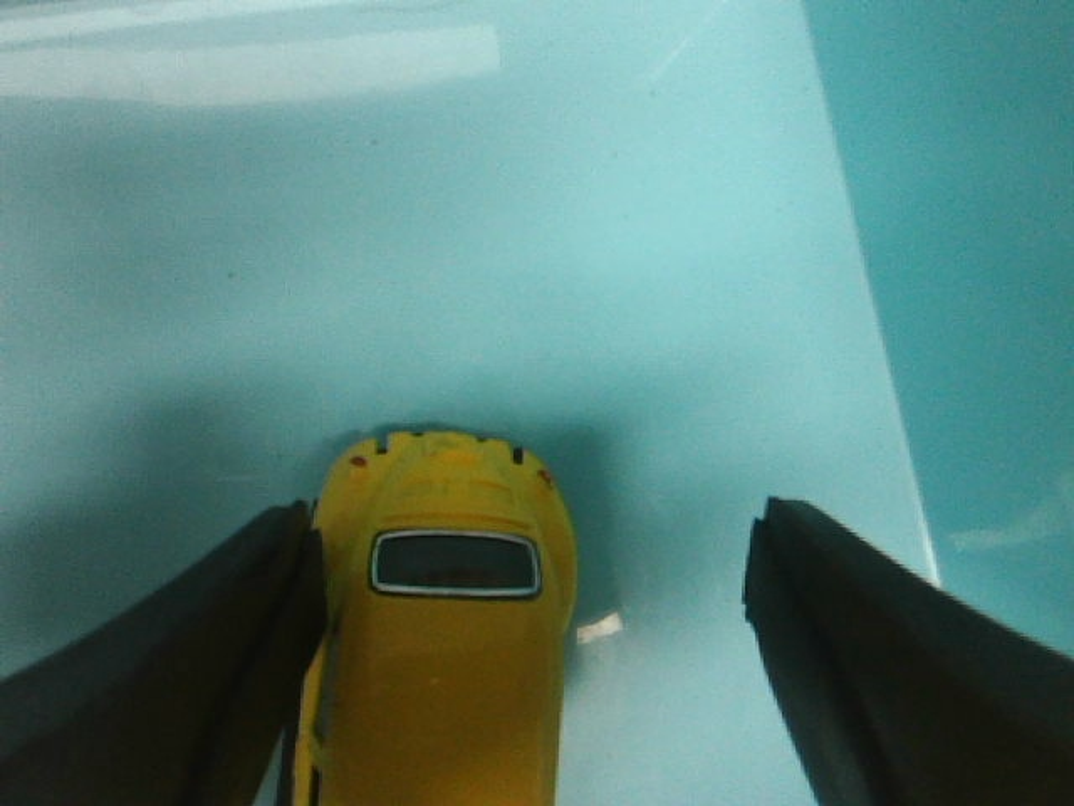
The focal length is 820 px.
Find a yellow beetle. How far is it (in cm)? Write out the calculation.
Location: (433, 687)
Edge pixels: (330, 614), (562, 634)
Size in pixels = √((562 - 330)² + (634 - 614)²) = 233 px
Actual size ≈ 3.6 cm
Depth = focal length × actual size / size in pixels = 820 × 3.6 / 233 = 12.7 cm
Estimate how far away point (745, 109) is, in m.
0.186
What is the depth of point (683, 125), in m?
0.183
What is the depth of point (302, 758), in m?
0.119
